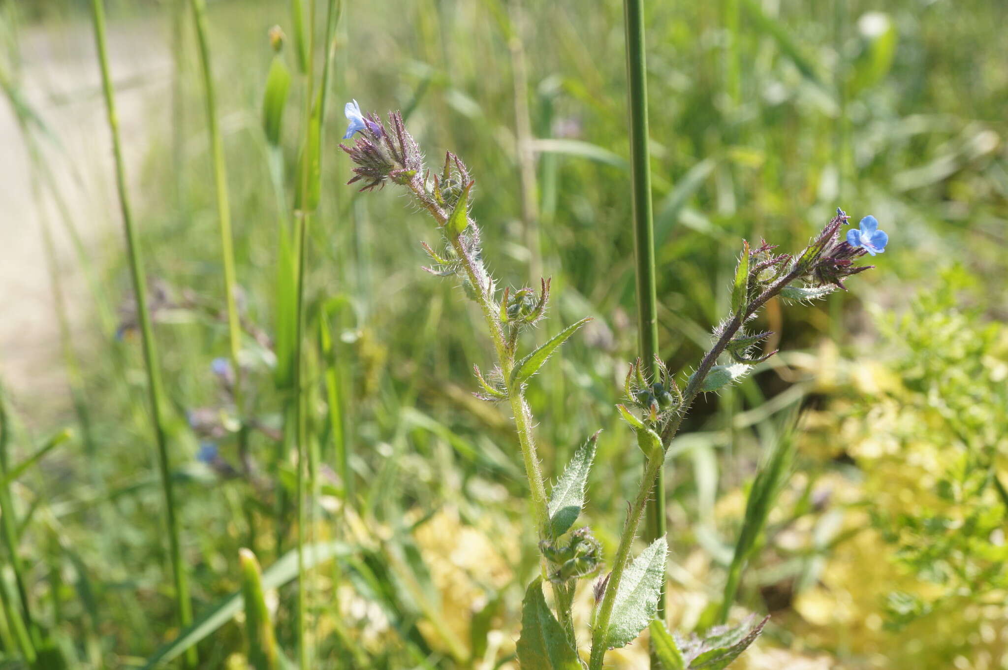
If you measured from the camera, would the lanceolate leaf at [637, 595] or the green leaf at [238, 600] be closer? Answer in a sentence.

The nearer to the camera, of the lanceolate leaf at [637, 595] and the green leaf at [238, 600], is the lanceolate leaf.

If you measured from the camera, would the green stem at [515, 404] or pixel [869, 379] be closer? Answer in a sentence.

The nearer to the camera, of the green stem at [515, 404] and pixel [869, 379], is the green stem at [515, 404].

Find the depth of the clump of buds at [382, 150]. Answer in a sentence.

Seen from the camera, the clump of buds at [382, 150] lies at a depth of 21.9 centimetres.

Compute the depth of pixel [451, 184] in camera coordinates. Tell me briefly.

Measured from the camera, pixel [451, 184] is 22.2 centimetres away.

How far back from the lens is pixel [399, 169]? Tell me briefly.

The camera sees pixel [399, 169] at a depth of 21.8 centimetres.

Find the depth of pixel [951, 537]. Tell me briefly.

Pixel [951, 537] sits 28.9 centimetres from the camera.

